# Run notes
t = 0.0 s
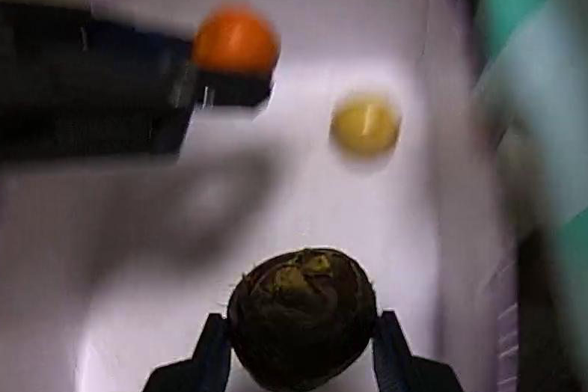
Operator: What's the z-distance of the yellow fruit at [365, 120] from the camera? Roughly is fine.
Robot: 12 inches
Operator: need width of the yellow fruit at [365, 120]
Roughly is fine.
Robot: 2 inches
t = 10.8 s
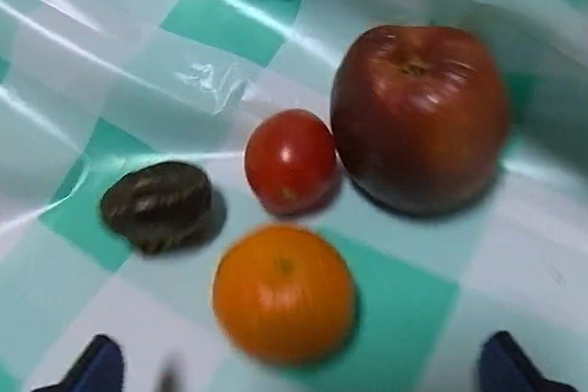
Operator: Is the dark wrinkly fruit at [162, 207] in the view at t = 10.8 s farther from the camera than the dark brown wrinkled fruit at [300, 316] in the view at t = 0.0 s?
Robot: Yep
